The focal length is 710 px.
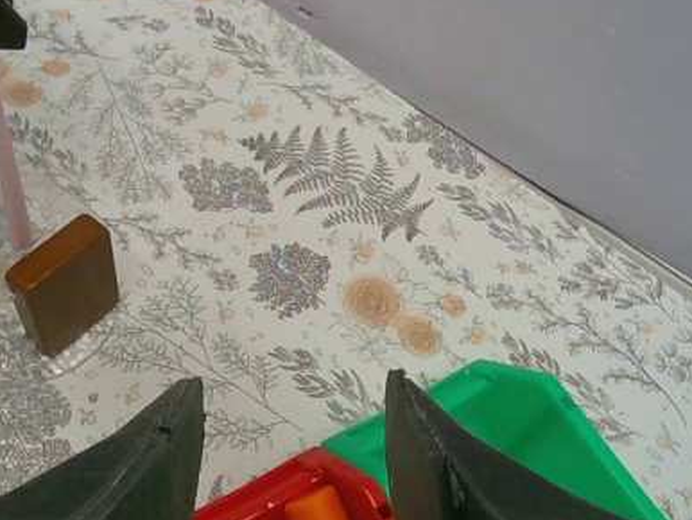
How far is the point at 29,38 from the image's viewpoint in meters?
0.578

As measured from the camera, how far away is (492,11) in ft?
1.813

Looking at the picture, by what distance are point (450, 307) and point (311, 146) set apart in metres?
0.172

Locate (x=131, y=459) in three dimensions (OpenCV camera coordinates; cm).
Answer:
(-3.0, 2.8, 9.5)

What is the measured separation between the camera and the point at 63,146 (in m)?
0.519

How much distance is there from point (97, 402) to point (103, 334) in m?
0.047

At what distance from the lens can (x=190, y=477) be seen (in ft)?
0.417

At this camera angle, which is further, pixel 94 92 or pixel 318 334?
pixel 94 92

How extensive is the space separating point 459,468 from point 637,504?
306 millimetres

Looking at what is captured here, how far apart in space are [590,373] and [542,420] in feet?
0.374

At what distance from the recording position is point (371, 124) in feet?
1.945

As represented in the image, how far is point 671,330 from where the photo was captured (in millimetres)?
526

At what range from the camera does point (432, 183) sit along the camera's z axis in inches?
22.29

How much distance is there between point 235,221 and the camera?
0.508 m

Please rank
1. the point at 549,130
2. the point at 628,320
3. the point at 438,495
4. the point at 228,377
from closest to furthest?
the point at 438,495, the point at 228,377, the point at 628,320, the point at 549,130

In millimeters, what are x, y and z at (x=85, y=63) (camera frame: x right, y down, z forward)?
(-214, -161, 573)

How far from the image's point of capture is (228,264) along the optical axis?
0.485 m

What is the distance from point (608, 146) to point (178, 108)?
1.103ft

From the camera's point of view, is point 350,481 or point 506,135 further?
point 506,135

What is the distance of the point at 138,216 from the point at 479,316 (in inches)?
9.87

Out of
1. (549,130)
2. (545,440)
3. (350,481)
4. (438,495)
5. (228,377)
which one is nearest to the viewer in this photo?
(438,495)

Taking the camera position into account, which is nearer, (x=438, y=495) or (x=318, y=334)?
(x=438, y=495)

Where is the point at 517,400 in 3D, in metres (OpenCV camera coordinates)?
(0.098, 0.081, 0.407)
